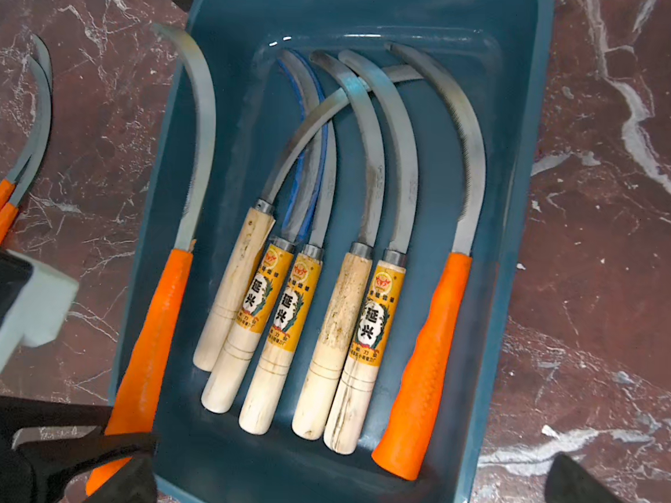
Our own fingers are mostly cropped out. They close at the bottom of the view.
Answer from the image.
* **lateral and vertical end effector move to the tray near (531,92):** Right by 96 millimeters and up by 66 millimeters.
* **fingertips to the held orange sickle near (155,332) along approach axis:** 125 millimeters.
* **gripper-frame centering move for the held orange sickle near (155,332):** Left by 116 millimeters and down by 55 millimeters.
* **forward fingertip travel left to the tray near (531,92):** 161 millimeters.
